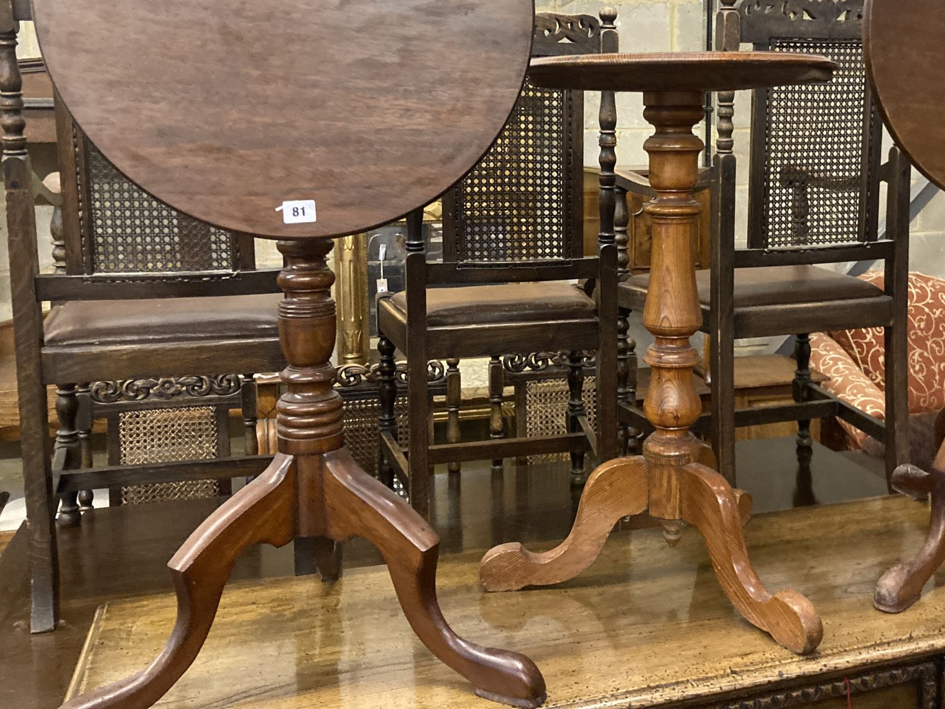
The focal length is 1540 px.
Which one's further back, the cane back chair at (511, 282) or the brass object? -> brass object
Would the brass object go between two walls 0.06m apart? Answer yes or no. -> No
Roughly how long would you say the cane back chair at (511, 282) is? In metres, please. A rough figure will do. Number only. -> 0.9
